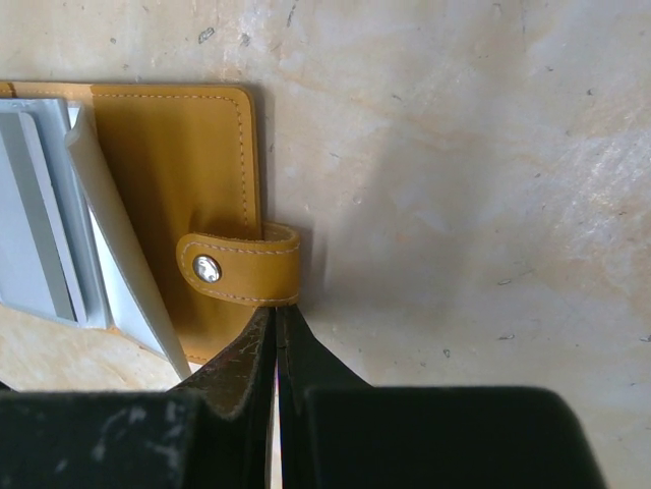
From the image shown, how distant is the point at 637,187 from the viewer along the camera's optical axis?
105 millimetres

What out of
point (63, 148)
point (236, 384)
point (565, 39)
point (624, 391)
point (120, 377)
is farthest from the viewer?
point (120, 377)

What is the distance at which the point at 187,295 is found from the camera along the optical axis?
158 mm

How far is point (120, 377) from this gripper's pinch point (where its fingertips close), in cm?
10.6

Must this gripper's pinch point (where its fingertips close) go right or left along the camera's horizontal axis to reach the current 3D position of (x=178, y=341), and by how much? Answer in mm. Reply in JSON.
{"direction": "left", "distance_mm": 41}

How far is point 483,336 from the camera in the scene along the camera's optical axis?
0.431ft

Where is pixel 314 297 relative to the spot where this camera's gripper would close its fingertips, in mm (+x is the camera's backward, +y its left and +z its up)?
(2, -12, 4)

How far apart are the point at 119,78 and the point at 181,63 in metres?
0.026

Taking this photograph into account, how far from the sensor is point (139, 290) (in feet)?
0.495

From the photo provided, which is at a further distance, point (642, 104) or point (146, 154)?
point (146, 154)

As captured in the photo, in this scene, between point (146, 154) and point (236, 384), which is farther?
point (146, 154)

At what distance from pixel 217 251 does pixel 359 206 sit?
45mm

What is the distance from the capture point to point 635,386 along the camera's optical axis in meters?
0.122

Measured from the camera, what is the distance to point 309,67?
119mm

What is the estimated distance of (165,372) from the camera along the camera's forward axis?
18.8 centimetres

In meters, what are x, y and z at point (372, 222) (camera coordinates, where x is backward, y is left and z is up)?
(-0.129, -0.013, 0.006)

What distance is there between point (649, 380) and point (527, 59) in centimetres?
8.8

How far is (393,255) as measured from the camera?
131 mm

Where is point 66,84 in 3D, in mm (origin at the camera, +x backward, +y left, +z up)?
(-141, 87, 54)

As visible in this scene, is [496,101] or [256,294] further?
[256,294]

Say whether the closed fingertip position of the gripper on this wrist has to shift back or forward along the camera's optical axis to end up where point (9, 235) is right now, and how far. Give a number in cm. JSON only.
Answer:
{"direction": "forward", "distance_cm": 2.2}

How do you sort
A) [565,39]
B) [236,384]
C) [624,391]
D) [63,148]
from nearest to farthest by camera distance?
[236,384]
[565,39]
[624,391]
[63,148]

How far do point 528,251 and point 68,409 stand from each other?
113mm

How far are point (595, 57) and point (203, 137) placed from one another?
0.329 ft

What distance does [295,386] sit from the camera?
7.7 centimetres

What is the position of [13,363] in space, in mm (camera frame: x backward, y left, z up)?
(-231, 175, -66)

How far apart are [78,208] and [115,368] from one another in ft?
0.280
